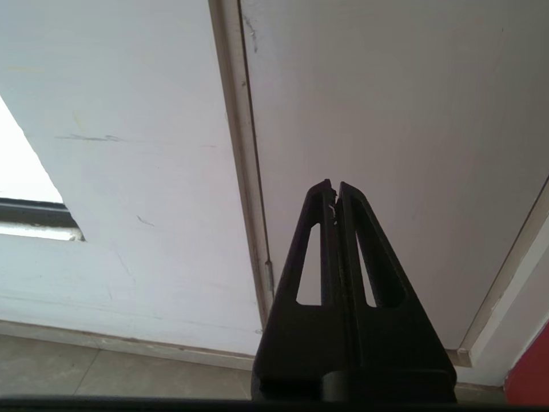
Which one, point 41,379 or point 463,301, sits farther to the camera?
point 41,379

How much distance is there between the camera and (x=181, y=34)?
0.538 meters

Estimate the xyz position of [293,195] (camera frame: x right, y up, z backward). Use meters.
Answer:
(0.037, 0.020, -0.717)

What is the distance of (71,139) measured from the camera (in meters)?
0.703

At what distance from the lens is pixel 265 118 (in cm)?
63.0

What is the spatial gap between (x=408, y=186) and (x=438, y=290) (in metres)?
0.303

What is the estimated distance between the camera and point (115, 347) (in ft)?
3.926

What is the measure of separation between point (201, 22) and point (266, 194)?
0.326 meters

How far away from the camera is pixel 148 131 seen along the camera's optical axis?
655 millimetres

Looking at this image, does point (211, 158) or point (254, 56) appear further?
point (211, 158)

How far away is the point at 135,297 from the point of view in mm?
1007

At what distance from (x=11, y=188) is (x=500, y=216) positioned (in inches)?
42.62

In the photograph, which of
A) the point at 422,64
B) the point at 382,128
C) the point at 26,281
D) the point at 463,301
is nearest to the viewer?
the point at 422,64

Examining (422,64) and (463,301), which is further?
(463,301)

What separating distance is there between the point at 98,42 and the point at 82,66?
0.182 feet

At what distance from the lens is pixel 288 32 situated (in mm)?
536

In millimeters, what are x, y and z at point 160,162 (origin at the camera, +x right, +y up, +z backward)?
(-206, 78, -695)

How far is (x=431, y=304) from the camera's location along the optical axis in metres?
0.844

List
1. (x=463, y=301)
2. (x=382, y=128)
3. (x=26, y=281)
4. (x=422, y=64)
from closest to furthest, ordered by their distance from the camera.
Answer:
(x=422, y=64) → (x=382, y=128) → (x=463, y=301) → (x=26, y=281)

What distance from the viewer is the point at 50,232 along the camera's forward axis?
912 mm

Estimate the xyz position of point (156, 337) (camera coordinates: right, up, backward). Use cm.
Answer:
(-35.0, -39.6, -113.6)

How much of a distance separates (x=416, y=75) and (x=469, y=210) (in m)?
0.281

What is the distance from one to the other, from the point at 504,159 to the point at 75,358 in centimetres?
130.4
